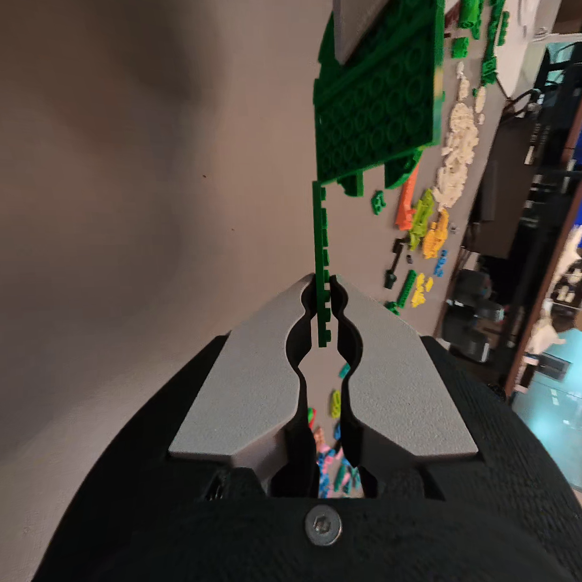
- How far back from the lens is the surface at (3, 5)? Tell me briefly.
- Around 10.0cm.
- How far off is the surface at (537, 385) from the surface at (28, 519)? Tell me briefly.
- Somewhere around 422.7cm.
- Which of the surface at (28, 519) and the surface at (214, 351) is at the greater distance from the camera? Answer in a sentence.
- That would be the surface at (28, 519).
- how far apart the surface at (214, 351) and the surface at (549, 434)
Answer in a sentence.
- The distance is about 442.1cm.
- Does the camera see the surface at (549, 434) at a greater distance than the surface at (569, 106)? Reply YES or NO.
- YES.
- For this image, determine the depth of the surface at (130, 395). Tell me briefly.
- 15.8cm or so.
